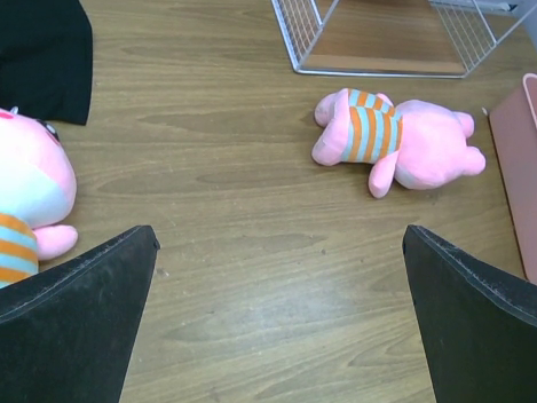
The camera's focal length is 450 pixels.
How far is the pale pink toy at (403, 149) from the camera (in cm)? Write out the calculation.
Actual size ≈ 19.8 cm
Edge pixels: (322, 136), (485, 163)
Size in pixels = √((485 - 322)² + (163 - 136)²) = 165 px
Distance from the camera = focal length × actual size / size in pixels = 450 × 19.8 / 165 = 54.0 cm
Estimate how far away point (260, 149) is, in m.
0.510
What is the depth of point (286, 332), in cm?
42.6
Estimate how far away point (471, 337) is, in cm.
9.4
